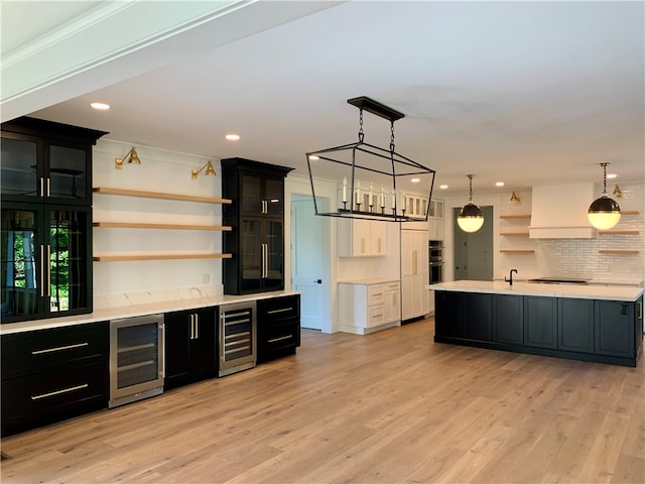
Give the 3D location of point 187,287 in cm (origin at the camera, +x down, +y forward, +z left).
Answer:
(54, 572, 158)

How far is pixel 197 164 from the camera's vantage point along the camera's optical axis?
5.82m

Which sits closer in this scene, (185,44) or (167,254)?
(185,44)

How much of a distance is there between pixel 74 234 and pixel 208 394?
6.43ft

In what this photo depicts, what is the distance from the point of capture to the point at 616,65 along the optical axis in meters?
2.85

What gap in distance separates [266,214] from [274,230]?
28 cm

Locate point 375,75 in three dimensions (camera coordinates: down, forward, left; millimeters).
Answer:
(-1028, 3004, -326)

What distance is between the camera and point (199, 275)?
586 cm

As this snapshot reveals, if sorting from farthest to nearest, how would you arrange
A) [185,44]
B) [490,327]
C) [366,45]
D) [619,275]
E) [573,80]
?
[619,275] > [490,327] > [573,80] > [366,45] > [185,44]

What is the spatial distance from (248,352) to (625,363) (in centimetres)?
451

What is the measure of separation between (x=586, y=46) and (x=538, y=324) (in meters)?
4.60

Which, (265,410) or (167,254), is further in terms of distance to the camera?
(167,254)

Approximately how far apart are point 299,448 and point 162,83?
8.82ft

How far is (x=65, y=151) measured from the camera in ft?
14.1

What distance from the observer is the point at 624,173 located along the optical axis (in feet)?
24.0

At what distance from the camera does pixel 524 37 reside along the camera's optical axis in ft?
8.07

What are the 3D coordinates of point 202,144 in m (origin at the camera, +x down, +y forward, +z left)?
(-1.02, 5.11, 1.26)

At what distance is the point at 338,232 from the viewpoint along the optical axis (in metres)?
8.12

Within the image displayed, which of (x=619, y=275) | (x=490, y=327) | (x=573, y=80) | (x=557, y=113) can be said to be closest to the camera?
(x=573, y=80)

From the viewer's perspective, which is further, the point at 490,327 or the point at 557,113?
the point at 490,327

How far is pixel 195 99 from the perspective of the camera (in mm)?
3490

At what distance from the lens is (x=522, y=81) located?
312 cm

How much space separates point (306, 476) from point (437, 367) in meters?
3.08
